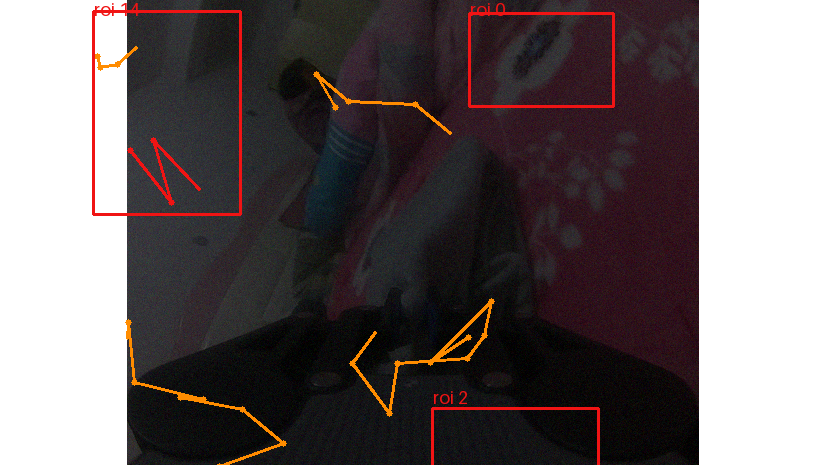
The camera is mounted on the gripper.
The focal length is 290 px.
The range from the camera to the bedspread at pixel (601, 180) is 157 millimeters.
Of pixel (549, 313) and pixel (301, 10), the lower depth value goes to pixel (549, 313).
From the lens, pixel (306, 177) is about 1695 millimeters away.
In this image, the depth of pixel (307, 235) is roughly 1370 millimeters.
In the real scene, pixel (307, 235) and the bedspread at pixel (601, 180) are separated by 1374 millimeters, point to point.
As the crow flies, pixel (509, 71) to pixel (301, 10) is 2305 millimeters.
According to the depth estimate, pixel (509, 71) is 410 millimeters from the camera.
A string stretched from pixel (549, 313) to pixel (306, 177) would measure 1750 millimeters.
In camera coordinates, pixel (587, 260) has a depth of 147 millimeters.
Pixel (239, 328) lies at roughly 999 millimeters from the camera.
